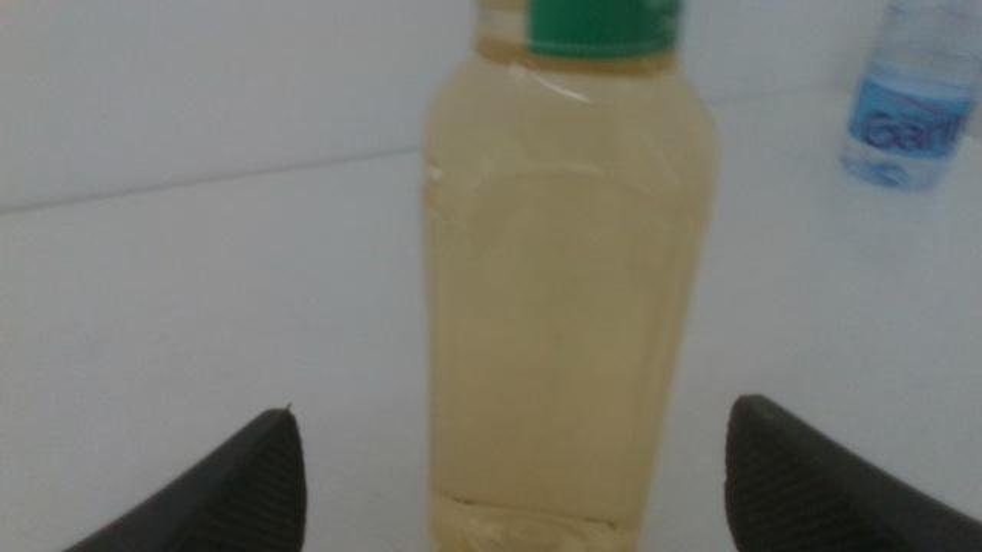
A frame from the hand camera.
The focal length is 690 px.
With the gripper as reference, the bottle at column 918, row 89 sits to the right.
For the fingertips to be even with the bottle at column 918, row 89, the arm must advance 0.319 m.
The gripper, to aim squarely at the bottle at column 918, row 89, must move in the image up.
